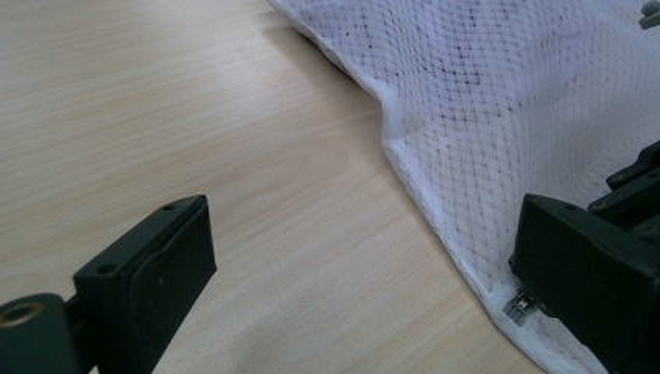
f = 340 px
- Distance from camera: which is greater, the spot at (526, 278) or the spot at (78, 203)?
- the spot at (78, 203)
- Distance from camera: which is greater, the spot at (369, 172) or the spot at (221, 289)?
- the spot at (369, 172)
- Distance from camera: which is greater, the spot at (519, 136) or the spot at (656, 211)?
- the spot at (519, 136)
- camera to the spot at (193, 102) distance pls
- 21.9 cm
